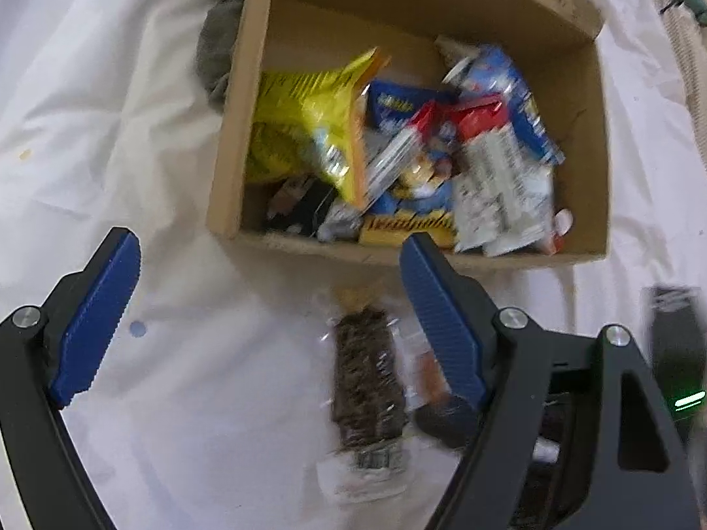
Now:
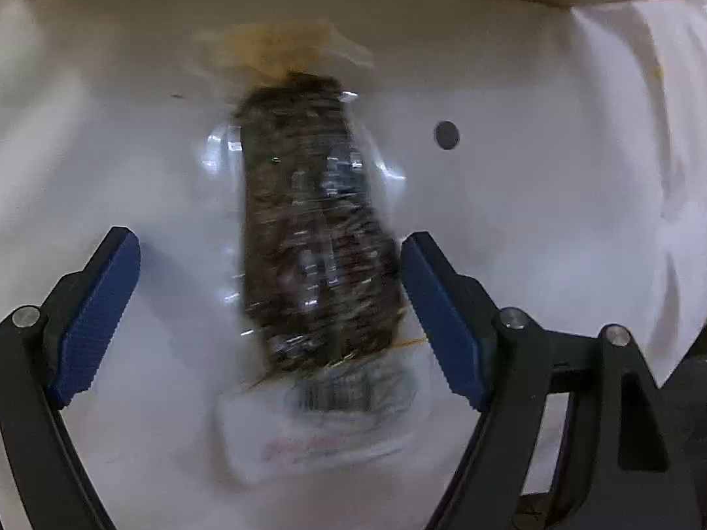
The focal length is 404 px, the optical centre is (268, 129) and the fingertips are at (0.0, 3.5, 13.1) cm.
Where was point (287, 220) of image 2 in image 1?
[359, 378]
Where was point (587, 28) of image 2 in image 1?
[529, 274]
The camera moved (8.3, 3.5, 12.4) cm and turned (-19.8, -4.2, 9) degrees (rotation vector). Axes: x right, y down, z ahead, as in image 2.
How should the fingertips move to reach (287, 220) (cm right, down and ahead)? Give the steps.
Match in image 1: (359, 378)
Lens distortion: too large to triangulate
Depth by eye ≈ 11.1 cm
Right of the camera = (x - centre x) × depth / focal length = (287 - 268) × 11.1 / 404 = 0.5 cm
Down from the camera = (y - centre y) × depth / focal length = (220 - 129) × 11.1 / 404 = 2.5 cm
Offset = (right, down, depth) - fingertips = (0.5, 2.5, 11.1) - (0.0, 3.5, 13.1) = (0.5, -1.0, -2.0) cm
Between the fingers? maybe
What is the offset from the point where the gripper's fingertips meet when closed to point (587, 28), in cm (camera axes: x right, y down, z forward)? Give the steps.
Match in image 1: (529, 274)
Lens distortion: too large to triangulate
Depth by eye ≈ 15.3 cm
Right of the camera ≈ 16.3 cm
Down from the camera ≈ -5.2 cm
Offset = (right, down, depth) - fingertips = (16.3, -5.2, 15.3) - (0.0, 3.5, 13.1) = (16.3, -8.7, 2.2) cm
Between the fingers? no
